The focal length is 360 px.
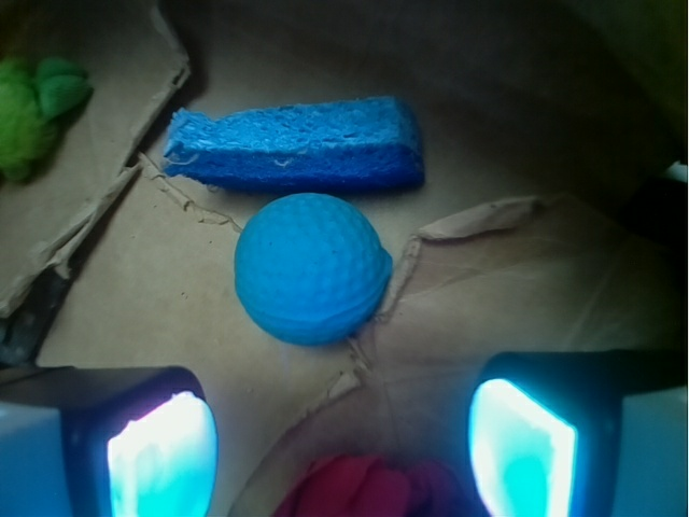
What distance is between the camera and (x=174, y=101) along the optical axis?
0.129m

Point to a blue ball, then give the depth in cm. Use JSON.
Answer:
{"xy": [313, 267], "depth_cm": 8.1}

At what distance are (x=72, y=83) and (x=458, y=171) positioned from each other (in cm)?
14.6

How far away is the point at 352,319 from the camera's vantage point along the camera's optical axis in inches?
3.40

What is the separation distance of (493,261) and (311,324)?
0.055m

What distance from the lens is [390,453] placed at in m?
0.110

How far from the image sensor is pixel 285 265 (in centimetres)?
8.2

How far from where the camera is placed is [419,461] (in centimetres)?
10.8

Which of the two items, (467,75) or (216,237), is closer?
(467,75)

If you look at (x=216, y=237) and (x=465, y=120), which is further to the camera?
(x=216, y=237)

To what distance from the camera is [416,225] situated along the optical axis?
0.359 feet

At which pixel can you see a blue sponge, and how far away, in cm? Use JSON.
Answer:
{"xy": [293, 145], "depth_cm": 9.3}

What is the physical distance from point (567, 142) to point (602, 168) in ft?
0.038

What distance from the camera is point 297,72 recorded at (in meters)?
0.120

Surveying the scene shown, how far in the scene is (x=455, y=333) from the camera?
105 millimetres

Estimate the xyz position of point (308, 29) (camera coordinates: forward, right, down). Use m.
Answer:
(0.117, -0.007, -0.079)

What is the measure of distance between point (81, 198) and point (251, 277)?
0.320ft

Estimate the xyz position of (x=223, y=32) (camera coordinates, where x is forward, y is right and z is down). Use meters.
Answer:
(0.125, -0.038, -0.085)

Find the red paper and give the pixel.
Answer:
[362, 487]
